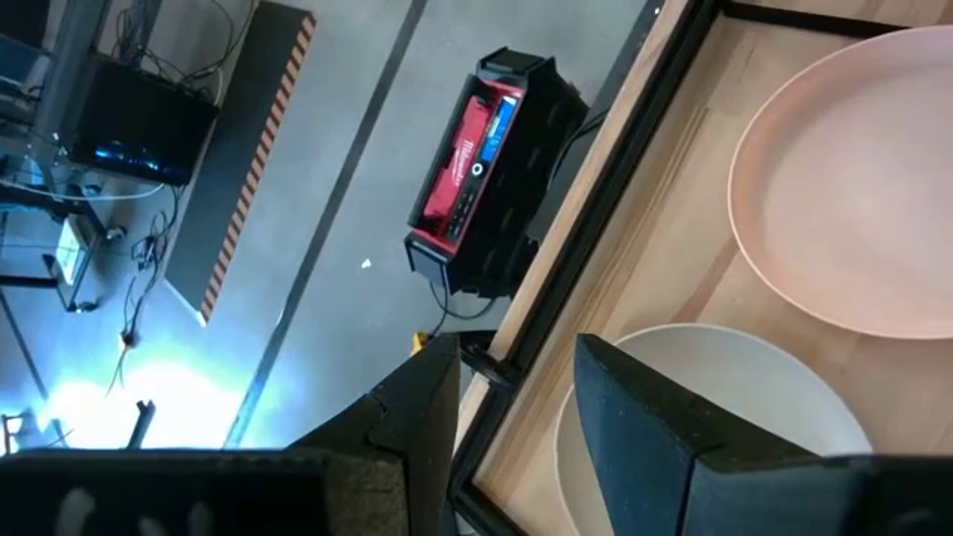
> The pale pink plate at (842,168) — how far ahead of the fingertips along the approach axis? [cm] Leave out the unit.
22.6
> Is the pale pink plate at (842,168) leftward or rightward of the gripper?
right
